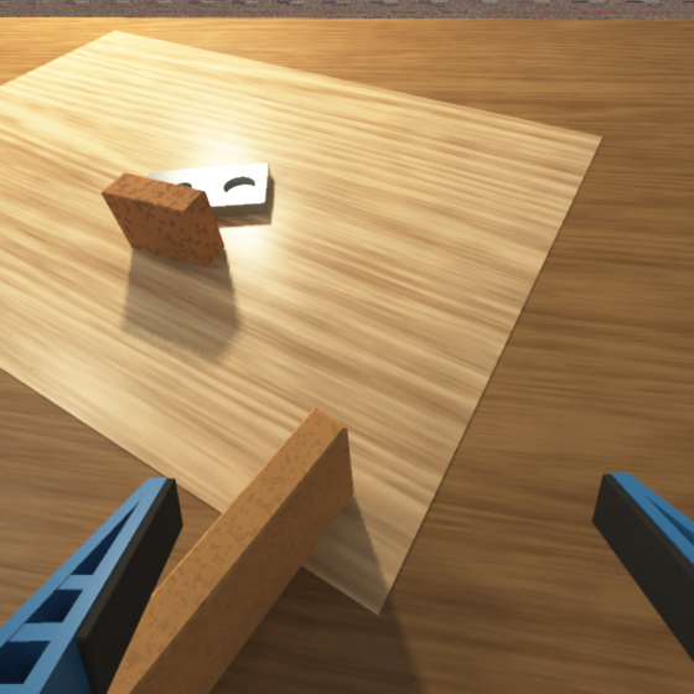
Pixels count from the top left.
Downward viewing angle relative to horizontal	54 degrees
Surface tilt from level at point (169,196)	0 degrees
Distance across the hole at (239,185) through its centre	0.8 inches
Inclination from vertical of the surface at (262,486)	90 degrees
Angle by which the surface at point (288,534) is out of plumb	0 degrees
